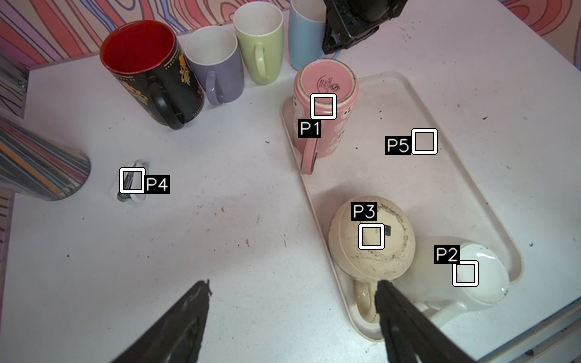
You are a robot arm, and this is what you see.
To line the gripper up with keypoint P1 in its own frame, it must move 49 millimetres up.
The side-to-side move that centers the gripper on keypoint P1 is 41 millimetres to the right.
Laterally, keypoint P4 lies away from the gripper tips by 242 millimetres to the left.
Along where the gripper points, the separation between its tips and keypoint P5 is 294 millimetres.
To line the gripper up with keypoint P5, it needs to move 245 millimetres to the right.
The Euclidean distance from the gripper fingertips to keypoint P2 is 201 millimetres.
